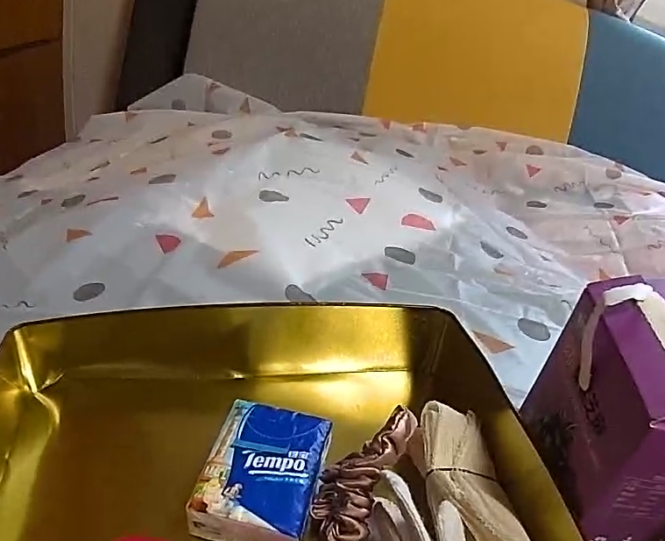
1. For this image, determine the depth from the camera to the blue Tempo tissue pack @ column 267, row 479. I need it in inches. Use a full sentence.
The range from the camera to the blue Tempo tissue pack @ column 267, row 479 is 9.0 inches.
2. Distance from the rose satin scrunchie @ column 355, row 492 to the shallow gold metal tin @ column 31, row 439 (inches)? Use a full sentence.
The distance of the shallow gold metal tin @ column 31, row 439 from the rose satin scrunchie @ column 355, row 492 is about 7.7 inches.
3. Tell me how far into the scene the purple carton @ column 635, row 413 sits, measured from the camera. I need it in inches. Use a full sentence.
The depth of the purple carton @ column 635, row 413 is 7.3 inches.
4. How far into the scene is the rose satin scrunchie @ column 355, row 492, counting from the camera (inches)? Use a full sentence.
From the lens, the rose satin scrunchie @ column 355, row 492 is about 8.8 inches away.
